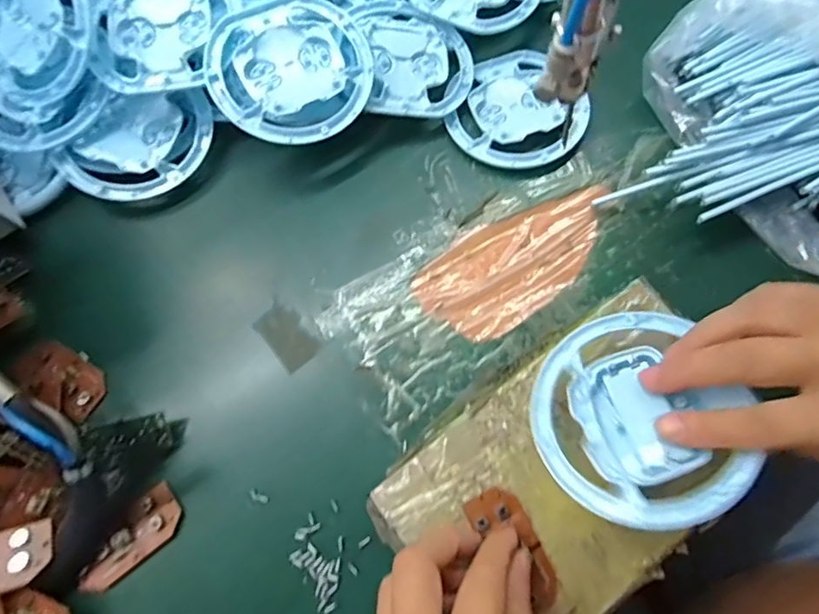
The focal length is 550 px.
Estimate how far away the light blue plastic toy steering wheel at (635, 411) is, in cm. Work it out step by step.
Edge pixels: (529, 402), (757, 402)
Real size ≈ 11.3 cm
Size in pixels = 757 - 529 = 228 px
Depth = focal length * real size / size in pixels = 550 * 11.3 / 228 = 27.3 cm
